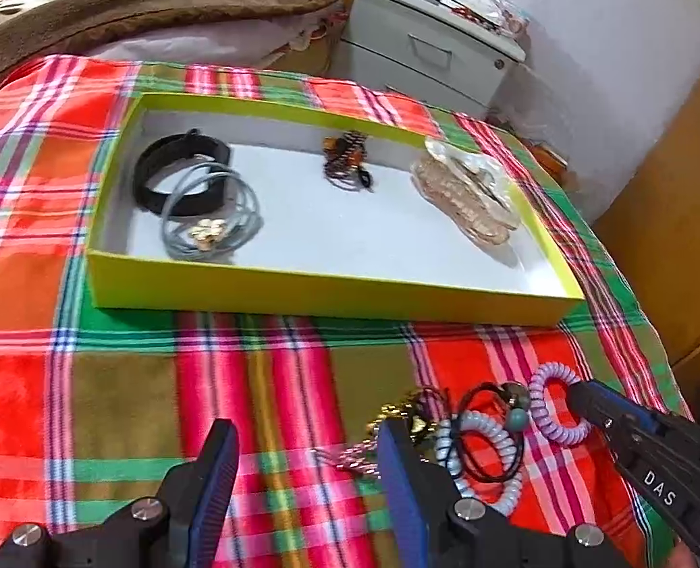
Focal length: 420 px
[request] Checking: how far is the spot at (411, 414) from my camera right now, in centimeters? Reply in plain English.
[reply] The spot at (411, 414) has a depth from the camera of 16.6 cm.
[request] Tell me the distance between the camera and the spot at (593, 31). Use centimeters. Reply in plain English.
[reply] The picture puts the spot at (593, 31) at a depth of 97.9 cm.
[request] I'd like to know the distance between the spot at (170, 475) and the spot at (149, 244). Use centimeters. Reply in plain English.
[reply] The straight-line distance between the spot at (170, 475) and the spot at (149, 244) is 13.1 cm.
